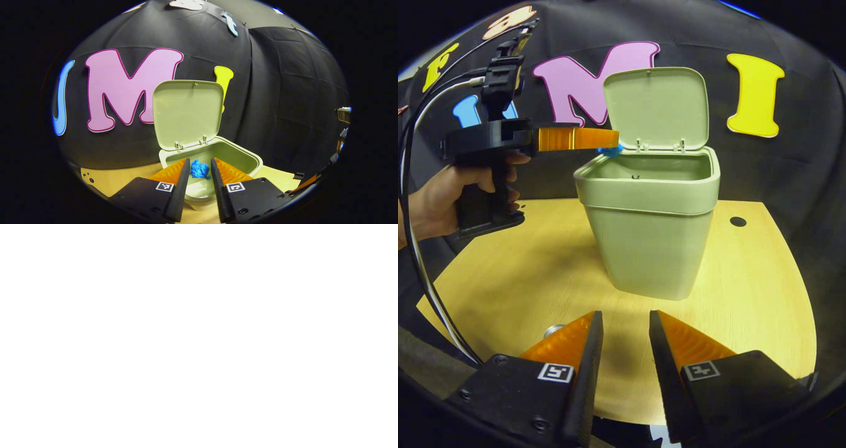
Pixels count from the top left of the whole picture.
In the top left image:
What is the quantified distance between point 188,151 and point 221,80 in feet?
1.29

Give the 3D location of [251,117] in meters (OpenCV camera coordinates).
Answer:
(0.433, 0.022, 0.768)

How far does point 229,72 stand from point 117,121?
557mm

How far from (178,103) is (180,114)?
32 mm

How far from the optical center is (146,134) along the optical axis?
12.24 inches

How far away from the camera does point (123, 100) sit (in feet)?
0.74

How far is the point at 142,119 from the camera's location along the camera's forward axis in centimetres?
28.6

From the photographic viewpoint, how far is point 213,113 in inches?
11.09

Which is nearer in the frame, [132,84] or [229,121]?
[132,84]

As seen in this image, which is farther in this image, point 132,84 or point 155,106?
point 132,84

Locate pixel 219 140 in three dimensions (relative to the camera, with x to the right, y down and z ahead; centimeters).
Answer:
(6.2, 9.1, 30.0)

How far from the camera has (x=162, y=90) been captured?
18.4 centimetres

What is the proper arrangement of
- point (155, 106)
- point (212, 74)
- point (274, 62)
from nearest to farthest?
point (155, 106), point (212, 74), point (274, 62)

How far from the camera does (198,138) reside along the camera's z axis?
279 mm

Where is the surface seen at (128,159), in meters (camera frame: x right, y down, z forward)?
(-0.292, 0.203, 0.287)

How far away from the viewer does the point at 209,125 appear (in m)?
0.29

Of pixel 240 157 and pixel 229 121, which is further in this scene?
pixel 229 121

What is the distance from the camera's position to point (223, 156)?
29.9 centimetres

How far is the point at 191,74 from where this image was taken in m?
0.35

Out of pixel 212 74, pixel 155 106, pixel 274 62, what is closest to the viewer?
pixel 155 106

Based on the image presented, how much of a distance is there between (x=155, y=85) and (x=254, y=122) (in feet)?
2.63

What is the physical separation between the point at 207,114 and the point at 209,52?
31.7 cm

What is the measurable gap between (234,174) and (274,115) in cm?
84.8
